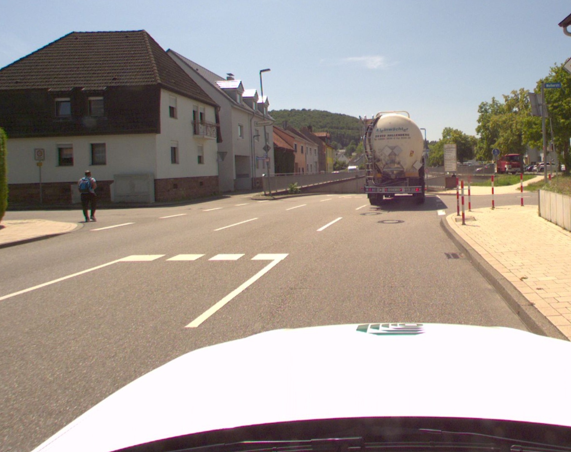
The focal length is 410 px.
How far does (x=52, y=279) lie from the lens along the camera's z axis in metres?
7.07

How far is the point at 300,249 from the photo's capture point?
27.6 ft

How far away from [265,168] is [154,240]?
122 ft

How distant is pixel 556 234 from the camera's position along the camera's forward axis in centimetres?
693

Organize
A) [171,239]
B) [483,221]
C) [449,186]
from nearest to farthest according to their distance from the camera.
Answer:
[483,221]
[171,239]
[449,186]

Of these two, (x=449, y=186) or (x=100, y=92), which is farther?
(x=449, y=186)

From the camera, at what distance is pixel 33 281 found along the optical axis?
702 cm

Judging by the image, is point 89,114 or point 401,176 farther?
point 89,114

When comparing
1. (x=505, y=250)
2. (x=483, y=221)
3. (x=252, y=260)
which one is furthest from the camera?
(x=483, y=221)

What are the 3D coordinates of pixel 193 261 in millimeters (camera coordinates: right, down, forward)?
(-1434, 546, 7630)

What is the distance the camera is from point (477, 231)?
8253 millimetres

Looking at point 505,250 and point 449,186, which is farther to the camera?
point 449,186

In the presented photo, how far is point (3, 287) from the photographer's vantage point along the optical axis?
6.86m

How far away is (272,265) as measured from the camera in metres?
6.98

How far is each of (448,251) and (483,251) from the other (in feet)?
2.91

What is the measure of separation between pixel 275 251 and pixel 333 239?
1.62m

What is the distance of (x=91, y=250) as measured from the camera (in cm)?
950

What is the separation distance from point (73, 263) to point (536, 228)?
344 inches

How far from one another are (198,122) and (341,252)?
1008 inches

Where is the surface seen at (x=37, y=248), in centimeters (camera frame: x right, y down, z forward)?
(-502, 35, 1033)

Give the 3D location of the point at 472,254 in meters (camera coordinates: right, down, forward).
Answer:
(3.06, 0.49, 6.31)

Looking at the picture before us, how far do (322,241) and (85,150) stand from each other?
21.9 meters

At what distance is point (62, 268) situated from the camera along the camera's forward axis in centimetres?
791
